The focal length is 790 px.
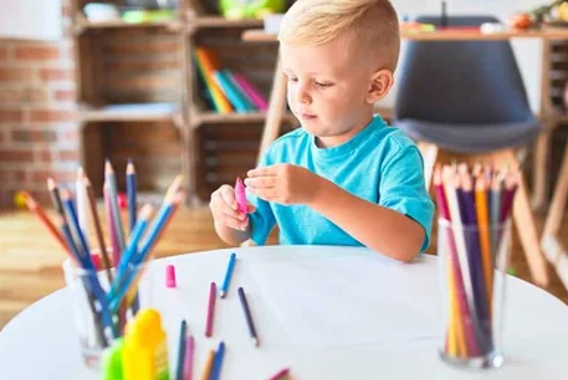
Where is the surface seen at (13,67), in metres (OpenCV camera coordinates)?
(-1.21, -0.55, 3.59)

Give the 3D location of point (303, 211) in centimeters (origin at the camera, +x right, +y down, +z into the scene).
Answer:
(3, 3, 112)

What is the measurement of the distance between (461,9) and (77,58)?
1655 millimetres

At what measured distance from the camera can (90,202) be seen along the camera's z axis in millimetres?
703

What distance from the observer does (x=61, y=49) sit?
3545mm

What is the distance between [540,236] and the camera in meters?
2.92

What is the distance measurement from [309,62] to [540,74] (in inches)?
99.6

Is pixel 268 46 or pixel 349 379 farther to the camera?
pixel 268 46

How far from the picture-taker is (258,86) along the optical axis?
3.61 m

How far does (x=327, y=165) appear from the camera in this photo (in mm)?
1125

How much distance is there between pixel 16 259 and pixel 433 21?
5.52ft

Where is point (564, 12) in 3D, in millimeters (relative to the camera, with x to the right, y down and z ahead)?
(1109, -702, 3114)

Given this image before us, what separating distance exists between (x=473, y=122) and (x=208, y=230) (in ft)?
3.52

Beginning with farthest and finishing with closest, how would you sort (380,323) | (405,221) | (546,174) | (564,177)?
1. (546,174)
2. (564,177)
3. (405,221)
4. (380,323)

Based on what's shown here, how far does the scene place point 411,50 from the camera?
8.96ft

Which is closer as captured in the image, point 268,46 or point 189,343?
point 189,343

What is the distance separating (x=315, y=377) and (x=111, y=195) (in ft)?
0.77

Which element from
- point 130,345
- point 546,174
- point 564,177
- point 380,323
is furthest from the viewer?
point 546,174

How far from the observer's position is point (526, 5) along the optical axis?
337 cm

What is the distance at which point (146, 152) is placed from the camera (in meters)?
3.76

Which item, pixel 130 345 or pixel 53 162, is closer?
pixel 130 345

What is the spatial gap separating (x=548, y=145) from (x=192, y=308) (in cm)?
273

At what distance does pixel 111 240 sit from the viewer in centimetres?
70
